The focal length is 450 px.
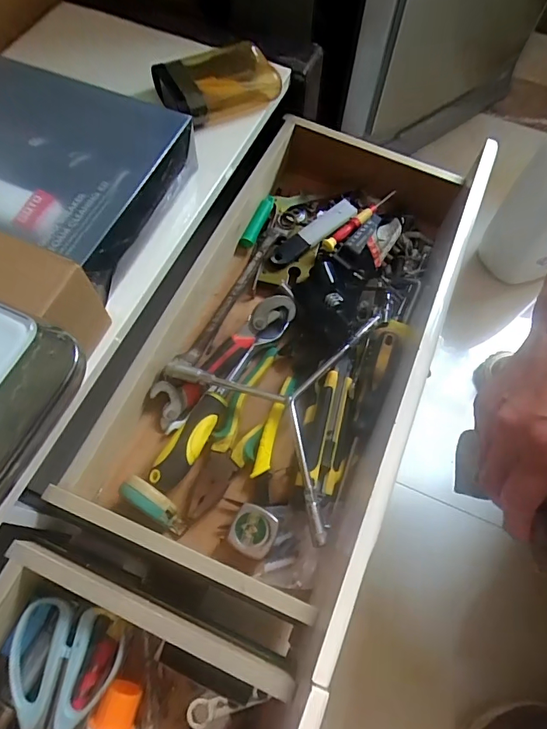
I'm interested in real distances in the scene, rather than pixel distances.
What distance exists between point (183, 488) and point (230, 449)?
0.059 m

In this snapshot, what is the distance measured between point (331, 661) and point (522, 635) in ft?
1.226

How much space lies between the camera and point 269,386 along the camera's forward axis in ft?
1.657

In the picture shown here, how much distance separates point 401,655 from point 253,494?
0.280 m

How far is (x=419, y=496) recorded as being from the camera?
594 mm

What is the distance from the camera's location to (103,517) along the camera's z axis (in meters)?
0.359

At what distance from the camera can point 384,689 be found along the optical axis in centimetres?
51.1

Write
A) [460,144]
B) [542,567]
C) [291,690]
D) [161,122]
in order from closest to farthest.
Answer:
[542,567] < [291,690] < [161,122] < [460,144]

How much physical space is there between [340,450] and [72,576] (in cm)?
25.4

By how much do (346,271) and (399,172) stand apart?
0.471 ft

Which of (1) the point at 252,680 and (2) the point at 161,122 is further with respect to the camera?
(2) the point at 161,122

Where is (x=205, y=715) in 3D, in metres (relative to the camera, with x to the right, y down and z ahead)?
(-0.055, 0.284, 0.362)

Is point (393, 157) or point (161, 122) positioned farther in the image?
point (393, 157)

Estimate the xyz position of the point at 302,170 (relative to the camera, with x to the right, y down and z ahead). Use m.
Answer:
(0.038, -0.251, 0.579)

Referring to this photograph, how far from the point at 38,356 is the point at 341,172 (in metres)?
0.485

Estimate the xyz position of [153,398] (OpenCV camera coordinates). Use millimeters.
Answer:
(-123, 35, 458)

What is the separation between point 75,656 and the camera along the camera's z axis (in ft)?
1.125

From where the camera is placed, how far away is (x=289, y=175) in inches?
22.97

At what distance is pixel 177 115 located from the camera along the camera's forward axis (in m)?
0.410

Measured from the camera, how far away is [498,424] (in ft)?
1.022

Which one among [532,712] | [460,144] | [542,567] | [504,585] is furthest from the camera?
[460,144]

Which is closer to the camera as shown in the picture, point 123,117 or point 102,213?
point 102,213

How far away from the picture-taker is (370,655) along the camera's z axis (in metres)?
0.523
